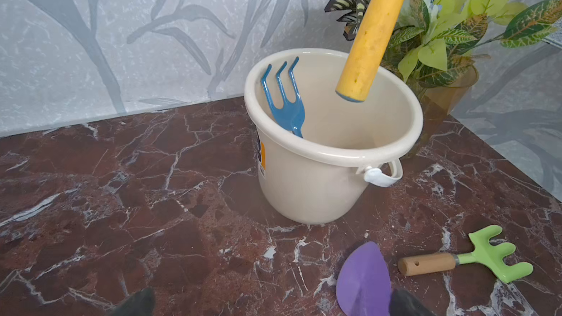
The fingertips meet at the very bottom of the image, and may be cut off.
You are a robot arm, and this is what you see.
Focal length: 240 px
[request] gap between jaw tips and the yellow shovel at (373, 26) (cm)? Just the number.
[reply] 19.2
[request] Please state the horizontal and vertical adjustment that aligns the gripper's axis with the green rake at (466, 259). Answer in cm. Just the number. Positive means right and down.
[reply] [29.3, 18.9]
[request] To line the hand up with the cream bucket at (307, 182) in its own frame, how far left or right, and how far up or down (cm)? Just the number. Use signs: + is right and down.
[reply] [4.6, 5.9]
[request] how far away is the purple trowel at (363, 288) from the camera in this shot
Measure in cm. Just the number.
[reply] 33.1
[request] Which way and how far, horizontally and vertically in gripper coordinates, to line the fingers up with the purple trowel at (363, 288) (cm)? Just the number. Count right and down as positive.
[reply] [12.9, 20.2]
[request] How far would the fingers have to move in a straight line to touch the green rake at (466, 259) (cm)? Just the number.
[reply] 40.1
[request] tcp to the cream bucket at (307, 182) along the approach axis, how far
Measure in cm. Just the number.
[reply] 18.7
